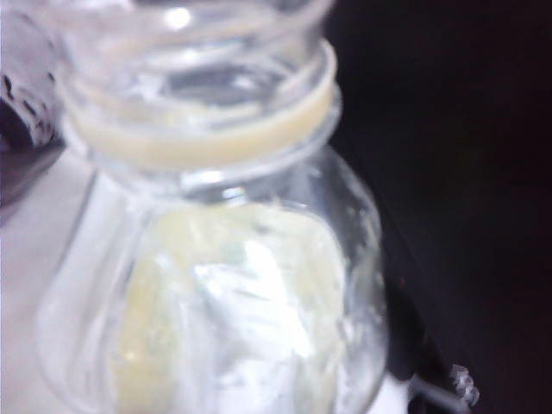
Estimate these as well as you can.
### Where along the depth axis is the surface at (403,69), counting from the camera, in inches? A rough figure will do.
9 inches

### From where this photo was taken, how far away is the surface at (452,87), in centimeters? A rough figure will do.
21 centimeters

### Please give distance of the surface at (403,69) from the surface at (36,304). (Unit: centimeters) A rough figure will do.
23 centimeters

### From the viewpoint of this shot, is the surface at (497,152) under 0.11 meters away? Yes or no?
no

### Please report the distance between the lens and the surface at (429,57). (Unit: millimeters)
215 millimeters

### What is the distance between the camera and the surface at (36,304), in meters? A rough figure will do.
0.18 meters

